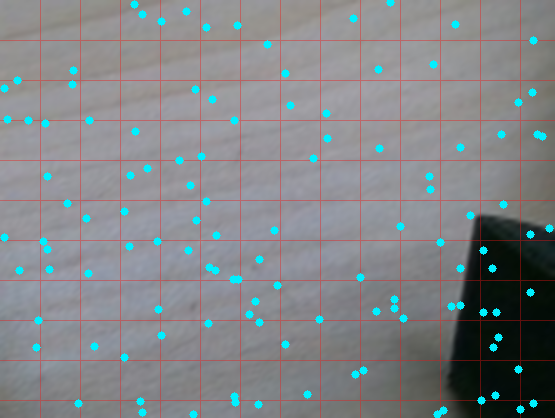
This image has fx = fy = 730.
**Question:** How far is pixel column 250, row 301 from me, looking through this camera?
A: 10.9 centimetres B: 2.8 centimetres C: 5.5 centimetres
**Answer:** A

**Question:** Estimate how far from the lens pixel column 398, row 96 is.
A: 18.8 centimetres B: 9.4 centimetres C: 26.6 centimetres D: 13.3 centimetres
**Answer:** D

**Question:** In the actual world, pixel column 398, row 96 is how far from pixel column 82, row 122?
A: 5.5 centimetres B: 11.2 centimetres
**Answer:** A

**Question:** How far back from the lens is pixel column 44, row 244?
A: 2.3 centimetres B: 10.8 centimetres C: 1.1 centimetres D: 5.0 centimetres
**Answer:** B

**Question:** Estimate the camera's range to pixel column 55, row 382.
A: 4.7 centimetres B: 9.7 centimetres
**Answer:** B

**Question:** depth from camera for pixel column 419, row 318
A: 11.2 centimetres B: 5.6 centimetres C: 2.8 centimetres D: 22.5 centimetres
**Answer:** A

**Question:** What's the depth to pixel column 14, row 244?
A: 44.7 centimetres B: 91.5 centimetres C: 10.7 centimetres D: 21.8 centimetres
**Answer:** C

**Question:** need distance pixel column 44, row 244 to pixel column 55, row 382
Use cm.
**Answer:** 2.2 centimetres

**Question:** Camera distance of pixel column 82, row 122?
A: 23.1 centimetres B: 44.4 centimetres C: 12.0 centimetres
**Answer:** C

